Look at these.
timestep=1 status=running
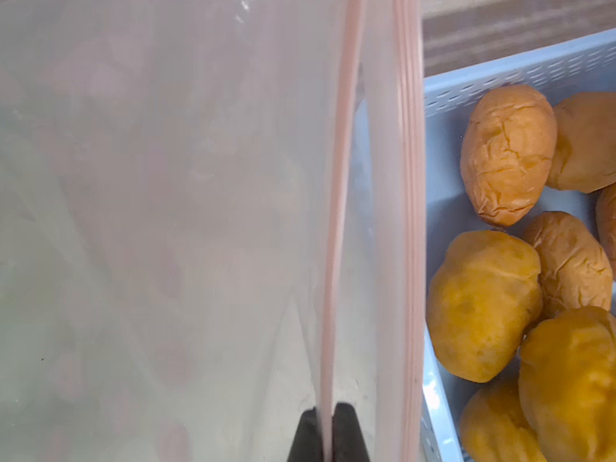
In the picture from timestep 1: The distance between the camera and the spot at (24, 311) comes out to 24 cm.
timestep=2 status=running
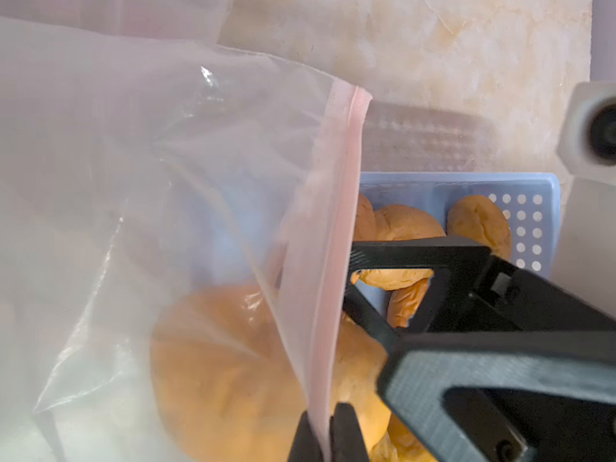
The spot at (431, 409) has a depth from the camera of 10 cm.
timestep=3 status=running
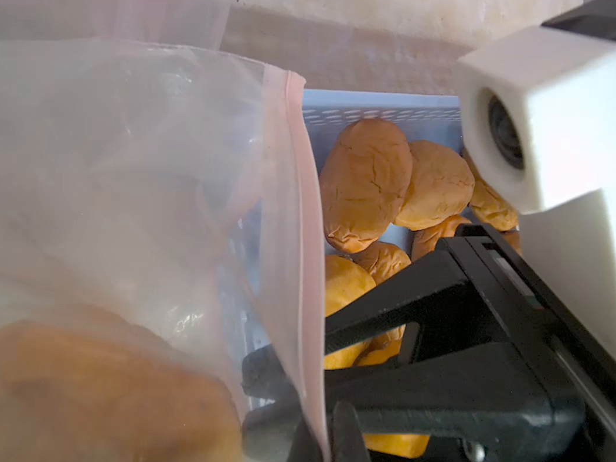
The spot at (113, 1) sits 19 cm from the camera.
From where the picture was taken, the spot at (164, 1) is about 20 cm away.
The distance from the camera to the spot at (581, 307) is 11 cm.
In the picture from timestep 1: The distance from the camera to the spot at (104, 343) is 25 cm.
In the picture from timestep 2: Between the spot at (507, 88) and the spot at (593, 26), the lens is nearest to the spot at (507, 88).
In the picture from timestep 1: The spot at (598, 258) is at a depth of 24 cm.
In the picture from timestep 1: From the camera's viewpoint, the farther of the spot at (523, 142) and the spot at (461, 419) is the spot at (461, 419).
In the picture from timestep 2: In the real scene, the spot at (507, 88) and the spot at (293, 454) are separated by 48 cm, point to point.
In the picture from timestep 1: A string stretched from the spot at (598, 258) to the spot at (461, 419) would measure 13 cm.
